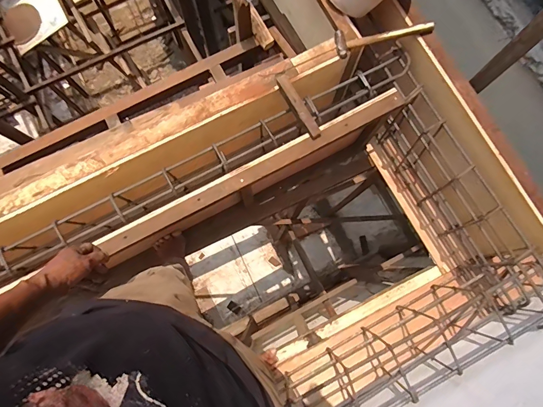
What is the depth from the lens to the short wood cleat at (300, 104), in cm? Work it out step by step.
Edge pixels: (278, 75), (318, 137)
True size across the line of sight ≈ 20.6 cm
Apparent size = √((318 − 278)² + (137 − 75)²) = 74 px
Focal length ≈ 350 px
Distance = focal length × true size / apparent size = 350 × 20.6 / 74 = 97.4 cm
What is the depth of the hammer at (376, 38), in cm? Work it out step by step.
Edge pixels: (333, 38), (433, 30)
True size across the line of sight ≈ 29.4 cm
Apparent size = √((433 − 333)² + (38 − 30)²) = 100 px
Distance = focal length × true size / apparent size = 350 × 29.4 / 100 = 102.9 cm
